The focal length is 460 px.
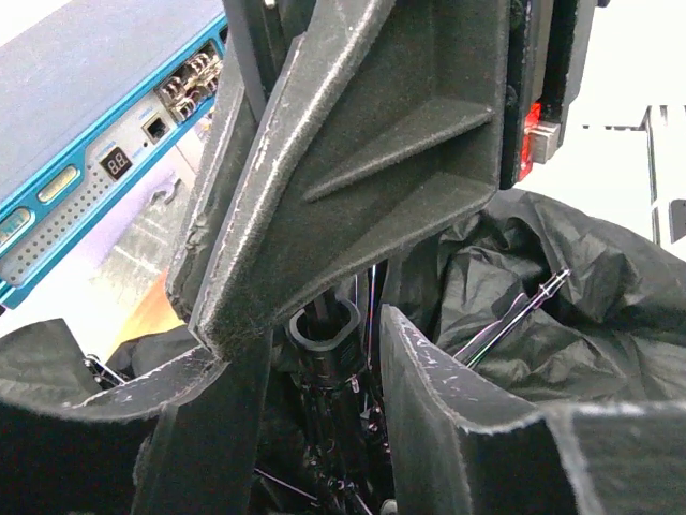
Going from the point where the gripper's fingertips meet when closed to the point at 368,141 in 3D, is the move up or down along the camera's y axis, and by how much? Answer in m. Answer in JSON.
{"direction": "up", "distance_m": 0.044}

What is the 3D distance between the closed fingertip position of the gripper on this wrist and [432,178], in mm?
56

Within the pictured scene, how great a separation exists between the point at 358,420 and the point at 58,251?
0.206 meters

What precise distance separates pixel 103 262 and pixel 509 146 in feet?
2.248

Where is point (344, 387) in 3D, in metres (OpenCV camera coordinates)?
(0.001, 0.038, 0.136)

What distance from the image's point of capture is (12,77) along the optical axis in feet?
1.216

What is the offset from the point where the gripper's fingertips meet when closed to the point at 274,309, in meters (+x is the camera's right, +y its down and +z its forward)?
(-0.009, -0.007, -0.049)

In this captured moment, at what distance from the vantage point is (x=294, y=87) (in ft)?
0.277

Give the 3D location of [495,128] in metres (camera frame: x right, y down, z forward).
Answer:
(0.035, -0.030, 0.106)

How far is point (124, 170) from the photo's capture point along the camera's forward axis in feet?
0.935

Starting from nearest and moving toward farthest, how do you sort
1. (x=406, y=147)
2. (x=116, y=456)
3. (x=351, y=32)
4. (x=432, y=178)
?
1. (x=116, y=456)
2. (x=351, y=32)
3. (x=406, y=147)
4. (x=432, y=178)

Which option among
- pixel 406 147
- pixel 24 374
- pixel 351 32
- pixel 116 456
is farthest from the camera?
pixel 24 374

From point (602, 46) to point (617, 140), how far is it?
124 mm

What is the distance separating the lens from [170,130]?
12.09 inches

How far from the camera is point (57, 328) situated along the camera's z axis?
0.861ft

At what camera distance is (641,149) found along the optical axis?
0.606 metres

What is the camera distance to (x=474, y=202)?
0.116 metres

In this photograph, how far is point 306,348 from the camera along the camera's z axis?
0.413 ft

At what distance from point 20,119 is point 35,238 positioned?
110 mm

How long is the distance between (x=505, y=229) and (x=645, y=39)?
19.88 inches

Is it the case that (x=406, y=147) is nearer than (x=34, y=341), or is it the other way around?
(x=406, y=147)

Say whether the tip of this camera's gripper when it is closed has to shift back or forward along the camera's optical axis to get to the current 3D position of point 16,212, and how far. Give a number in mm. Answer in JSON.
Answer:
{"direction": "forward", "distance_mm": 87}

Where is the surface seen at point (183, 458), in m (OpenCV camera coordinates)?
(-0.022, 0.028, 0.064)

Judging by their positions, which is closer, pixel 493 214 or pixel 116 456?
pixel 116 456

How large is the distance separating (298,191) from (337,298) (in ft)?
0.143

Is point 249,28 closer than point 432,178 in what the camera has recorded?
Yes

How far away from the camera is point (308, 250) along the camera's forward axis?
0.101 metres
